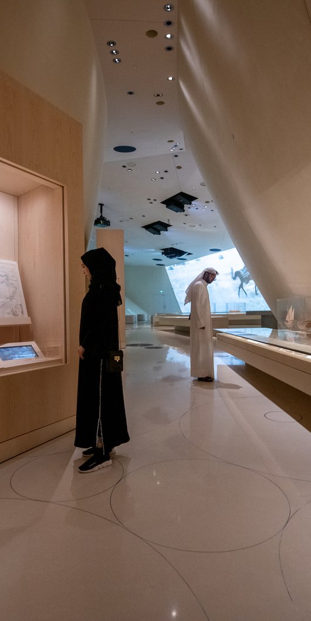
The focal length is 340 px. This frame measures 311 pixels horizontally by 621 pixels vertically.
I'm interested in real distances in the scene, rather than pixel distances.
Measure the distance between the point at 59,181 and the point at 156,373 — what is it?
348 centimetres

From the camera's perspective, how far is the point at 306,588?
1188 millimetres

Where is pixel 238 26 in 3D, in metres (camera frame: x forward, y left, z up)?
(3.46, -0.86, 2.93)

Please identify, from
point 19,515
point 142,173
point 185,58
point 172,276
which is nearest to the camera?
point 19,515

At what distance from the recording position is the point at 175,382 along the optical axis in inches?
188

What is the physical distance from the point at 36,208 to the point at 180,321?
11.8 m

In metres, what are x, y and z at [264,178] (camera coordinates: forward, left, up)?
(4.42, -1.44, 1.74)

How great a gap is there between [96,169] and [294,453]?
6.77 meters

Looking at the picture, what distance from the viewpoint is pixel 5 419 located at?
2.38 m

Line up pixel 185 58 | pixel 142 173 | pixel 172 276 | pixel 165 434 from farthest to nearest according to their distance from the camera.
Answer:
pixel 172 276 → pixel 142 173 → pixel 185 58 → pixel 165 434

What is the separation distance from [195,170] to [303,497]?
10.4 meters

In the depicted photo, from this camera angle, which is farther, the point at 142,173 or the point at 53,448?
the point at 142,173

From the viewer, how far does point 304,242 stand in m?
4.35

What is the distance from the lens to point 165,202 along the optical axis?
519 inches

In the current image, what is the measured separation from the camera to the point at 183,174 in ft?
35.7

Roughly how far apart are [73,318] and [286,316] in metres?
4.02

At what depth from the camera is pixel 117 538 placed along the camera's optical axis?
58.2 inches

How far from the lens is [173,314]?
1978 centimetres

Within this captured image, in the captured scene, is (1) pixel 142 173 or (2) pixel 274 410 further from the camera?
(1) pixel 142 173

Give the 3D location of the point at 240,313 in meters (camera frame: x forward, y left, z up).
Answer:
(13.95, -3.55, -0.11)

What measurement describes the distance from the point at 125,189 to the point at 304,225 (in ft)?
30.1

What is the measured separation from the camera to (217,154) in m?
5.95

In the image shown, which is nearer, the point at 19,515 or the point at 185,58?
the point at 19,515
